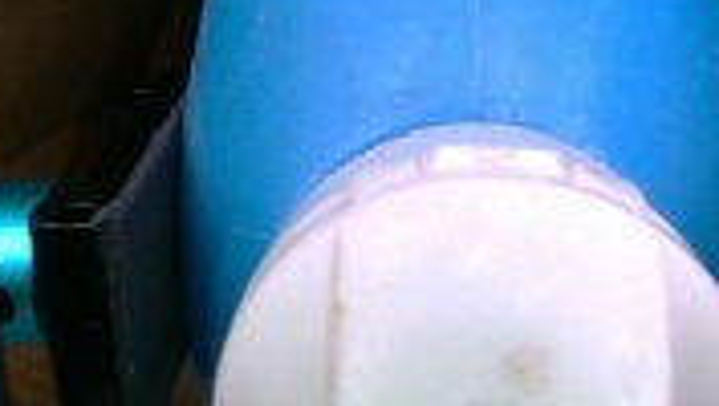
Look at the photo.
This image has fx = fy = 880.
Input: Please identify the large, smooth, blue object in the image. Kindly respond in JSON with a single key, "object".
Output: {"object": "blue plastic container or bottle"}
Input: Please report the distance between the lens and the surface at (156, 343). No need to be exact.
Output: around 3 inches
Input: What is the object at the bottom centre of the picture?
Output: It is a white cap with a rounded top edge.
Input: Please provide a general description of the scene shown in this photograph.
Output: The photograph is a blurry close-up of a smooth blue container with a large white cap facing the camera. A black, pad-like part, apparently belonging to the gripper, stands beside the container on the left, with a shiny teal part at the image edge. The background behind them is dark and brownish.
